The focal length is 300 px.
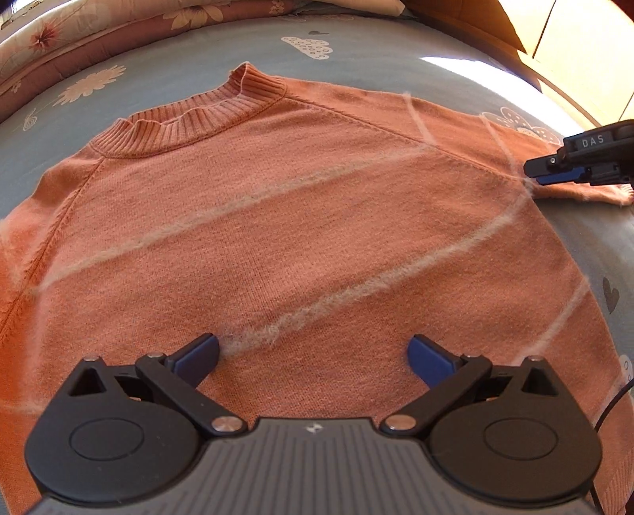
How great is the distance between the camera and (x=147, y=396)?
0.271 feet

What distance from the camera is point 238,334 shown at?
145mm

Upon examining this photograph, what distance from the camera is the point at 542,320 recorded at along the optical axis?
0.516 feet

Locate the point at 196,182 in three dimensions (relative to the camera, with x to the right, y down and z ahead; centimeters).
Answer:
(-8.6, -6.3, 19.9)

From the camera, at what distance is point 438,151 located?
0.225 metres

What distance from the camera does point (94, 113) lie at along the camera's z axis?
0.888 ft

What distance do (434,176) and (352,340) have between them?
0.147 m

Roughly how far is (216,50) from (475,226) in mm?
463

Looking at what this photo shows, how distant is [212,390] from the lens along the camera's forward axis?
13.1 centimetres

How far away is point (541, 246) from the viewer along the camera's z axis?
7.28 inches

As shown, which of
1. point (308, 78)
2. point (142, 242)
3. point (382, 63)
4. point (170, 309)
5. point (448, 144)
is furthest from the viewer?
point (382, 63)

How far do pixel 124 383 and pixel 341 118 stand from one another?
0.255 m

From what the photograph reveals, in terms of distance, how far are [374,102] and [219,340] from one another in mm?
271

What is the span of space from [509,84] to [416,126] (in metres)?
0.426

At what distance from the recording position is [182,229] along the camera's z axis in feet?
0.576

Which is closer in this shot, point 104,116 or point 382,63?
point 104,116

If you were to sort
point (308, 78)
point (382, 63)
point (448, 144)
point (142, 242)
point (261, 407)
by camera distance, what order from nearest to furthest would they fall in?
point (261, 407) < point (142, 242) < point (448, 144) < point (308, 78) < point (382, 63)

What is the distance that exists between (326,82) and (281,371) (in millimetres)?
317

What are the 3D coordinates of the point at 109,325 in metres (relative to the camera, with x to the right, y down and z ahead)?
(-0.120, 0.034, 0.141)

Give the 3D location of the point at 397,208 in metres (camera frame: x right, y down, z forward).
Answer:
(0.056, -0.040, 0.192)

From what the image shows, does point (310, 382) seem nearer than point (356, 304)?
Yes

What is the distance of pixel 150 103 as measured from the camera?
0.895 feet

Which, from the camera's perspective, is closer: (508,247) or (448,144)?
(508,247)
